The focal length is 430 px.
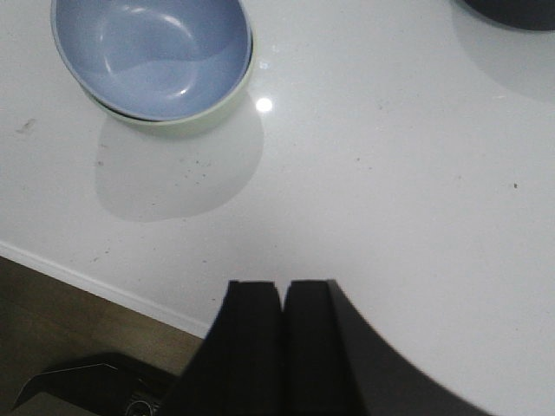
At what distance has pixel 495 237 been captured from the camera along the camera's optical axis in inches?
12.81

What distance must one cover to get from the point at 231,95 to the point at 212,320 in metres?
0.16

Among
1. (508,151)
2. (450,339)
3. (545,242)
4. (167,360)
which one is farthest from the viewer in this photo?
(167,360)

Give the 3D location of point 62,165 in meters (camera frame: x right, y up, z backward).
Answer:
(-0.171, 0.027, -0.347)

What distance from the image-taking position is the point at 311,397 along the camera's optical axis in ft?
0.25

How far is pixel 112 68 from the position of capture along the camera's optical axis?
1.137 ft

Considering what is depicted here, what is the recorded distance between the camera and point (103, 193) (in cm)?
33.9

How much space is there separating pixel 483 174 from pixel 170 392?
33.0cm

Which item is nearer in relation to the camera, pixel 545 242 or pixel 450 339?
pixel 450 339

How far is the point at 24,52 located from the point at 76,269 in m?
0.21

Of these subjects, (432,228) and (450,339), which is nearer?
(450,339)

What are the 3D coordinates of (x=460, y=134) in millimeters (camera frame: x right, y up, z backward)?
(154, 52, -356)

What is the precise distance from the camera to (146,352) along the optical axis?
988 millimetres

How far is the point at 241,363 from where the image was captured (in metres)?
0.08

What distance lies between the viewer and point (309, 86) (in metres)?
0.37

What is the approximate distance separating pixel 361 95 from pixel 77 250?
0.26 m

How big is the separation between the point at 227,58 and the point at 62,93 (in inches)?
5.85

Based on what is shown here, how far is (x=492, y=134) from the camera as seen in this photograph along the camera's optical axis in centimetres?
35.6

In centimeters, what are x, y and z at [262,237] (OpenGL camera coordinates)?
(-0.9, -3.0, -32.6)

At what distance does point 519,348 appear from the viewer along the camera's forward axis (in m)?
0.30

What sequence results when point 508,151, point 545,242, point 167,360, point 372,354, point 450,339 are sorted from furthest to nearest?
point 167,360
point 508,151
point 545,242
point 450,339
point 372,354

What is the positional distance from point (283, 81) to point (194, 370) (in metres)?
0.32

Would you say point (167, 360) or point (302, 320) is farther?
point (167, 360)
